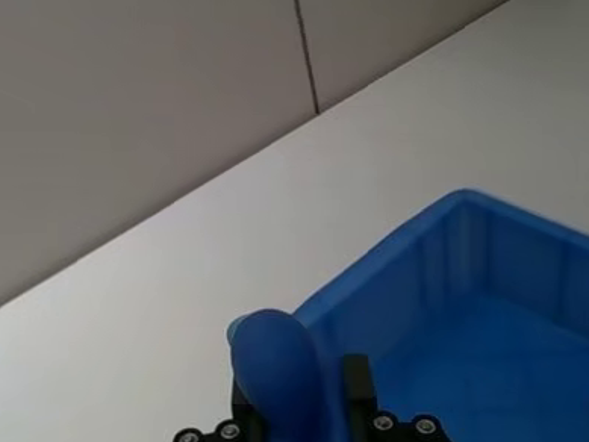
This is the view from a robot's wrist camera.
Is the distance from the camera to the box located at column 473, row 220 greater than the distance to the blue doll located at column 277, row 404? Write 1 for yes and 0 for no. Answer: 1
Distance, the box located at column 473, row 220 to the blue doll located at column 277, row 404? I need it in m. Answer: 0.230 m
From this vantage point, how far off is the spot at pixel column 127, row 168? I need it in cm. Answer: 50.1 cm
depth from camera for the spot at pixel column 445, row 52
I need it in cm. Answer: 67.5 cm
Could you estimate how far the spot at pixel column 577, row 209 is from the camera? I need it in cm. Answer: 43.4 cm
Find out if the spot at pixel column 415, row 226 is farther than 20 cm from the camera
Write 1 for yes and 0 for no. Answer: 1
